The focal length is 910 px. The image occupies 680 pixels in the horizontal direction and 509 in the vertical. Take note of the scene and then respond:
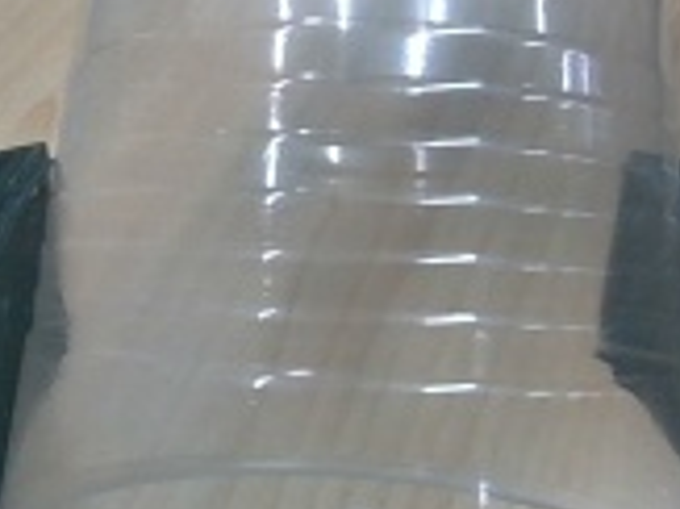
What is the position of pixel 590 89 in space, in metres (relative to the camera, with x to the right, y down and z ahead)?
(0.018, -0.012, 0.066)

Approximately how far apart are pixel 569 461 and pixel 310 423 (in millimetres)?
17

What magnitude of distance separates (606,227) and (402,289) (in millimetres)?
15

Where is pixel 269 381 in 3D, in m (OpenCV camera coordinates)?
(-0.005, 0.009, 0.063)

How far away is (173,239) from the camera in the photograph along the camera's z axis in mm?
65

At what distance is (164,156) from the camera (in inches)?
2.59

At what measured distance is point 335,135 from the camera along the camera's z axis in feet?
0.21

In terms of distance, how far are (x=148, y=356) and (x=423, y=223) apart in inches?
0.86

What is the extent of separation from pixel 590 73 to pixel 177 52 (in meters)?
0.03

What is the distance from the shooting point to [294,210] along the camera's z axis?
6.3cm

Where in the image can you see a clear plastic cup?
(369, 202)

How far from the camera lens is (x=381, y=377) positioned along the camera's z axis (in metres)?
0.06

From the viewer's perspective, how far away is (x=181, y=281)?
65 mm

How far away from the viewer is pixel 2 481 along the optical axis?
2.68 inches

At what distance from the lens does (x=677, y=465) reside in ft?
0.22
